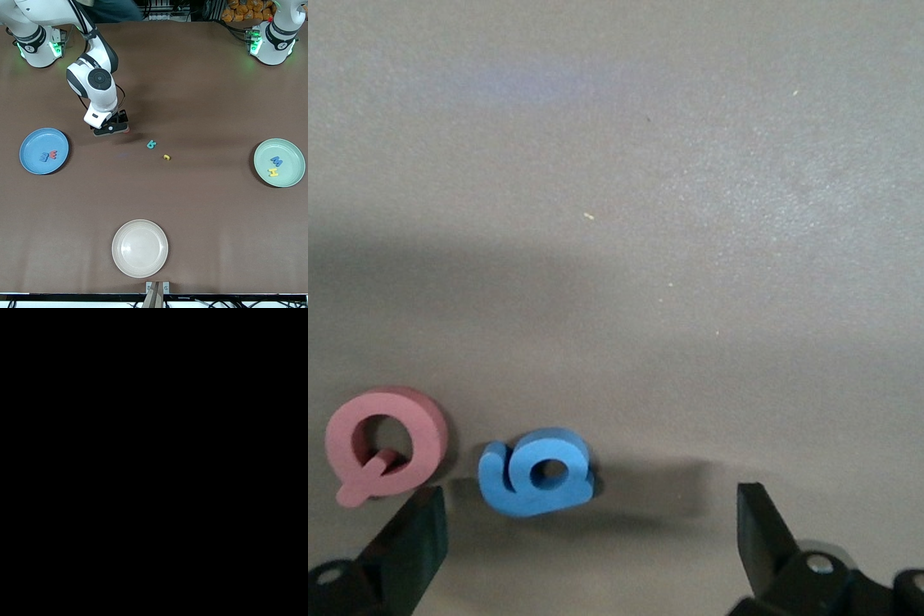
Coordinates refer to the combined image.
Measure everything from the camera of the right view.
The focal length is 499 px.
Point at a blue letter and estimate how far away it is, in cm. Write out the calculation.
Pixel: (534, 473)
Edges: (479, 485), (591, 461)
Size in pixels = sqrt((591 - 479)^2 + (485 - 461)^2) = 115 px
True size: about 3.4 cm
Distance from the camera = focal length * true size / size in pixels = 499 * 3.4 / 115 = 14.8 cm
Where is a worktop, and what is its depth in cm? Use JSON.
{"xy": [726, 192], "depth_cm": 14.9}
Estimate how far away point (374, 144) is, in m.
0.14
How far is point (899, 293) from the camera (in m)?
0.16
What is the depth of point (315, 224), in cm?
14.0
